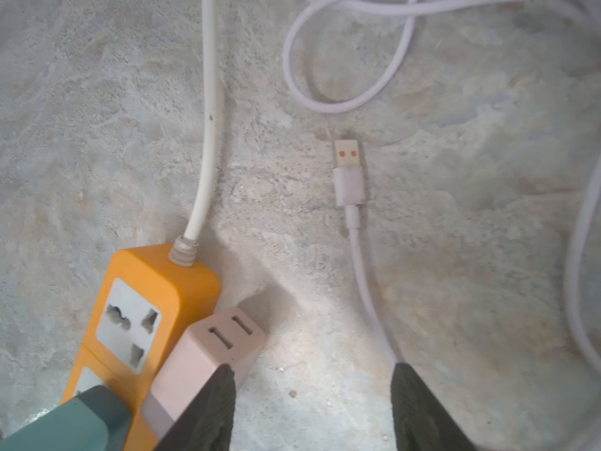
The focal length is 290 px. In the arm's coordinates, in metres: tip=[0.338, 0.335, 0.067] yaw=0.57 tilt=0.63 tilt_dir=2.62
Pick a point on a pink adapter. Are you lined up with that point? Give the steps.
Pink adapter: pixel (201, 363)
Where the gripper would land if lowered vertically: (346, 330)
Offset right in the picture ≈ -0.054 m
Offset up in the picture ≈ -0.007 m
Picture right, in the arm's axes = (cos(yaw), sin(yaw)) = (cos(0.57), sin(0.57)) = (0.842, 0.540)
Picture up, in the arm's axes = (-sin(yaw), cos(yaw)) = (-0.540, 0.842)
Move = offset right × picture right + offset up × picture up = -0.054 × (0.842, 0.540) + (-0.007) × (-0.540, 0.842) = (-0.042, -0.035) m
New position = tip + move = (0.338, 0.335) + (-0.042, -0.035) = (0.296, 0.300) m
Distance to move = √((-0.042)² + (-0.035)²) = 0.055 m
Lined up (within 0.02 m)? 0.055 ≥ 0.02, so no
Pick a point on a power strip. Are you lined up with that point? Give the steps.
Power strip: pixel (160, 277)
Where the gripper would land if lowered vertically: (346, 330)
Offset right in the picture ≈ -0.086 m
Offset up in the picture ≈ 0.024 m
Picture right, in the arm's axes = (cos(yaw), sin(yaw)) = (cos(0.57), sin(0.57)) = (0.842, 0.540)
Picture up, in the arm's axes = (-sin(yaw), cos(yaw)) = (-0.540, 0.842)
Move = offset right × picture right + offset up × picture up = -0.086 × (0.842, 0.540) + 0.024 × (-0.540, 0.842) = (-0.085, -0.026) m
New position = tip + move = (0.338, 0.335) + (-0.085, -0.026) = (0.253, 0.309) m
Distance to move = √((-0.085)² + (-0.026)²) = 0.089 m
Lined up (within 0.02 m)? 0.089 ≥ 0.02, so no
